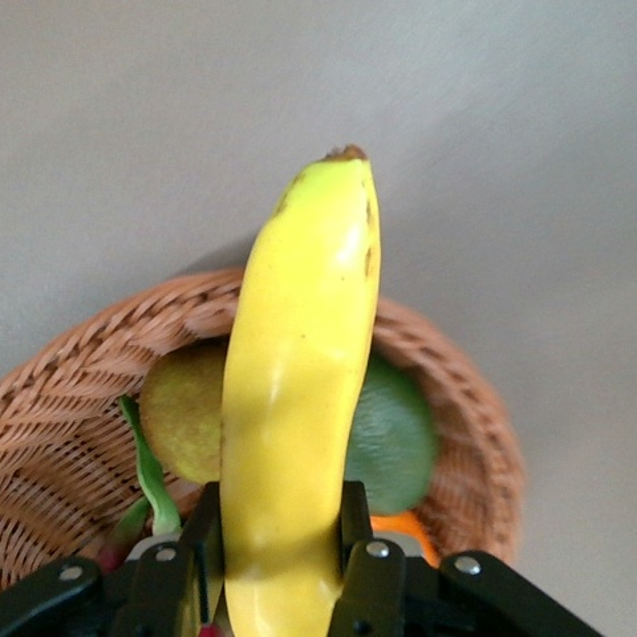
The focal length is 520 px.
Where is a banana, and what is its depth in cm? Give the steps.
Pixel: (309, 288)
Endpoints: (223, 382), (357, 399)
Size in the image = sqrt((357 - 223)**2 + (399 - 382)**2) = 135 px
Physical size ~ 3.6 cm
Depth = focal length * physical size / size in the image = 520 * 3.6 / 135 = 13.9 cm
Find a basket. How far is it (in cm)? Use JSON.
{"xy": [24, 478], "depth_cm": 27.5}
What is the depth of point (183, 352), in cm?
23.5
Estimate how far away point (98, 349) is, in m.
0.210
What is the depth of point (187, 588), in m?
0.103
